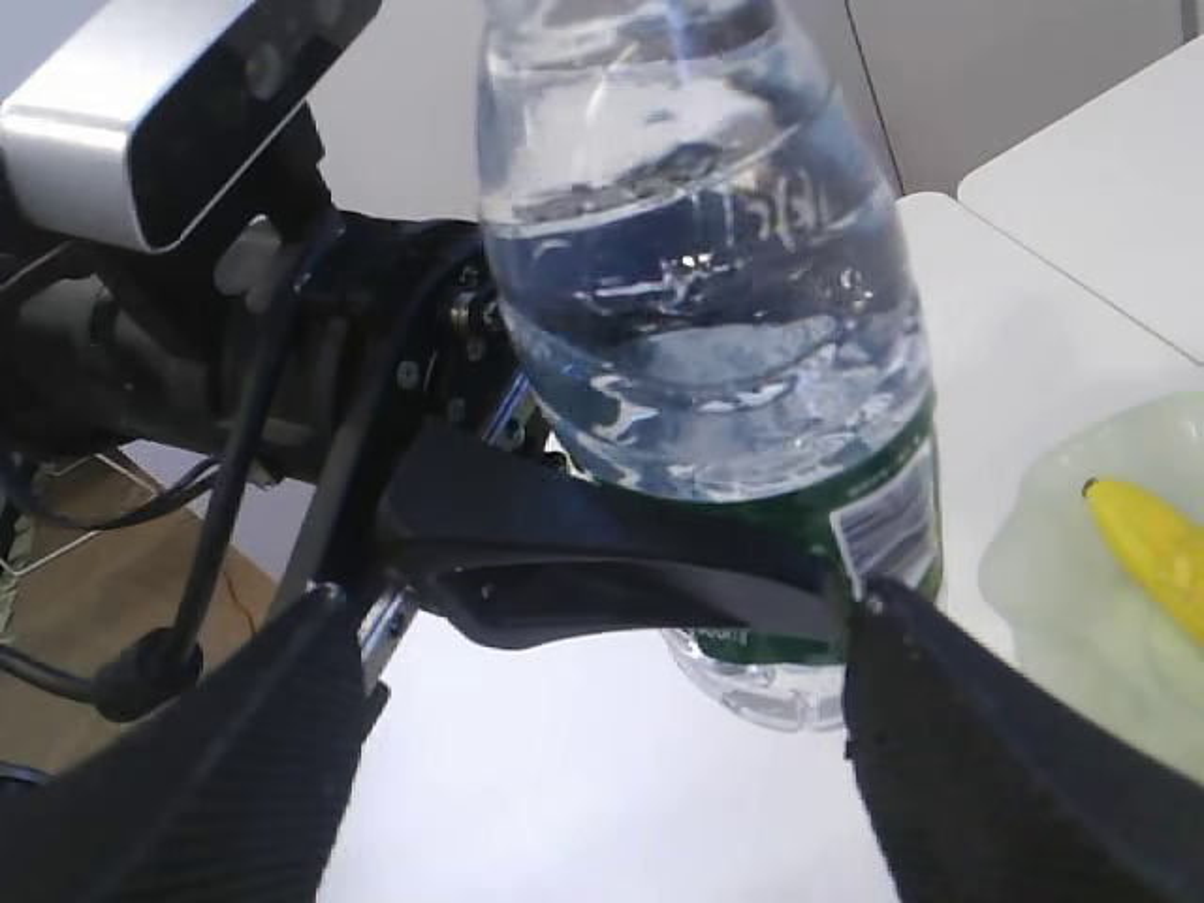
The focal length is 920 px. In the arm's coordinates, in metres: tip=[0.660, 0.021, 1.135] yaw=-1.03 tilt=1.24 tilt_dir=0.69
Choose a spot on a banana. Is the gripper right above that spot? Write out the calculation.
Banana: at (1156, 544)
Going straight down, the gripper lands: below the image
Offset right in the image ≈ 0.143 m
Offset up in the image ≈ 0.178 m
Image right, in the arm's axes = (cos(yaw), sin(yaw)) = (cos(-1.03), sin(-1.03)) = (0.515, -0.857)
Image up, in the arm's axes = (-sin(yaw), cos(yaw)) = (0.857, 0.515)
Move = offset right × image right + offset up × image up = 0.143 × (0.515, -0.857) + 0.178 × (0.857, 0.515) = (0.226, -0.031) m
New position = tip + move = (0.660, 0.021) + (0.226, -0.031) = (0.886, -0.010) m
Distance to move = √(0.226² + (-0.031)²) = 0.228 m
Lined up (within 0.02 m)? 0.228 ≥ 0.02, so no
